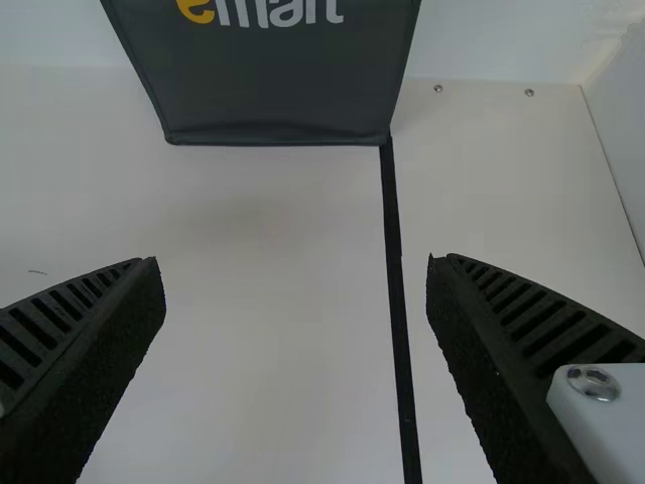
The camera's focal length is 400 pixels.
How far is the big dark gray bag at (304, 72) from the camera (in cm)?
43.0
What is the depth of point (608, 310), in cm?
46.0
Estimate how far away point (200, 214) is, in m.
0.483
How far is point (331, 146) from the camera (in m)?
0.535
